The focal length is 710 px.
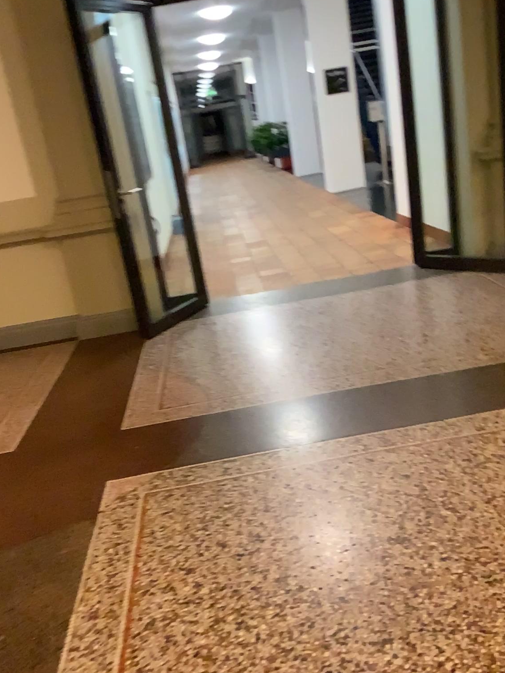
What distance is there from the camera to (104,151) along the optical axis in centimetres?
487

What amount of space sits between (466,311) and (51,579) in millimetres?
3011

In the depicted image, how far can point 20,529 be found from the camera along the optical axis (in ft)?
9.04

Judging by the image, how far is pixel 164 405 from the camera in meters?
3.75

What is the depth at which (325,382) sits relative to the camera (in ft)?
12.1

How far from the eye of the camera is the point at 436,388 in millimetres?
3349

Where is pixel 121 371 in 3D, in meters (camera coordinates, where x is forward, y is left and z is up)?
(4.50, 0.84, -0.23)

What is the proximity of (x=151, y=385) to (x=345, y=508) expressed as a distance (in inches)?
73.6

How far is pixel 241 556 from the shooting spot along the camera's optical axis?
2.34 meters

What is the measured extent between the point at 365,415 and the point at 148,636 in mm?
1517

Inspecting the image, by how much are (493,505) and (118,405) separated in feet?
7.17

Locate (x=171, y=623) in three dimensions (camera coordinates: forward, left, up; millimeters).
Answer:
(2072, 240, -848)

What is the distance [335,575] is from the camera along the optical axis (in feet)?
7.08

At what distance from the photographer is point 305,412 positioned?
11.0 feet

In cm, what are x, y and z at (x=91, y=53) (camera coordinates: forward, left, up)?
(477, 108, 188)

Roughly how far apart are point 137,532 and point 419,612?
1.09 meters

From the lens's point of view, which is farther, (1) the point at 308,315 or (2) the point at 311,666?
(1) the point at 308,315

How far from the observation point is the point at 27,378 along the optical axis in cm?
470

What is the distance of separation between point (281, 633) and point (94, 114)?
3.86m
